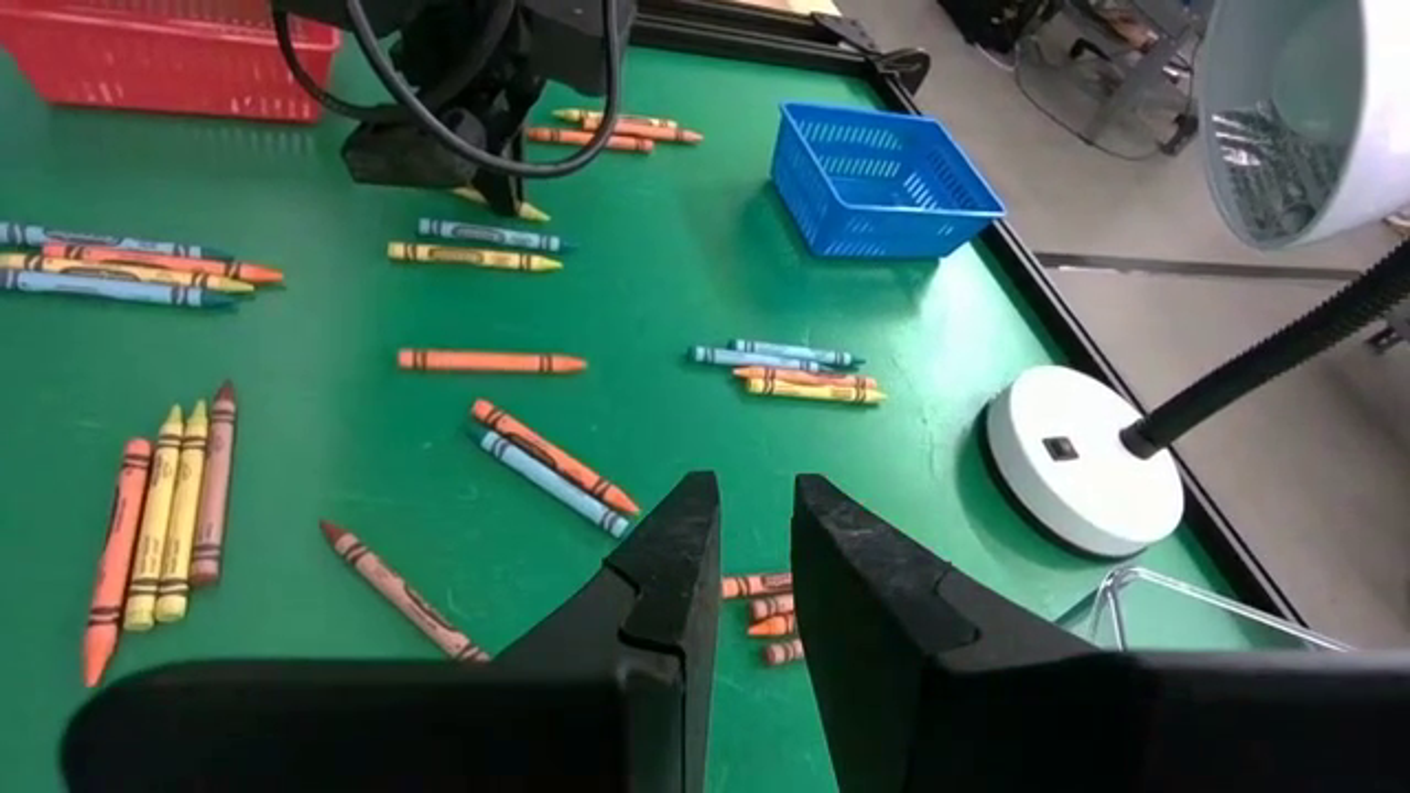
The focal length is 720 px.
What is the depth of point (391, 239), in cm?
39.0
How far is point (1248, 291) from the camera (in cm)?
271.9
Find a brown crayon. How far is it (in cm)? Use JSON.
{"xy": [360, 558], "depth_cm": 28.1}
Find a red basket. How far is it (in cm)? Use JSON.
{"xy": [168, 56], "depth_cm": 36.0}
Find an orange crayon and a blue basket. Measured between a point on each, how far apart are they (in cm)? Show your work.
Orange crayon: pixel (104, 613), depth ≈ 24.2 cm
Blue basket: pixel (873, 150), depth ≈ 56.5 cm
Gap across the image ≈ 43.2 cm
Depth gap = 56.5 - 24.2 = 32.3 cm
Total distance = sqrt(gap across the image^2 + depth gap^2) = sqrt(43.2^2 + 32.3^2) = 53.9 cm
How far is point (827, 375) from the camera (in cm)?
42.9
